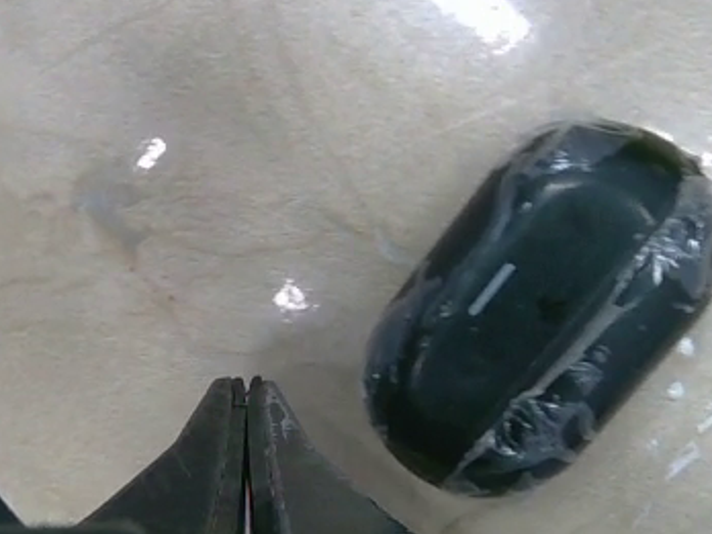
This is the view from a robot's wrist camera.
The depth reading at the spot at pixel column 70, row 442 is 0.173 m.
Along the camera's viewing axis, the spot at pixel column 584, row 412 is 0.128 m out.
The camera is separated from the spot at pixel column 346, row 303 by 0.159 m.
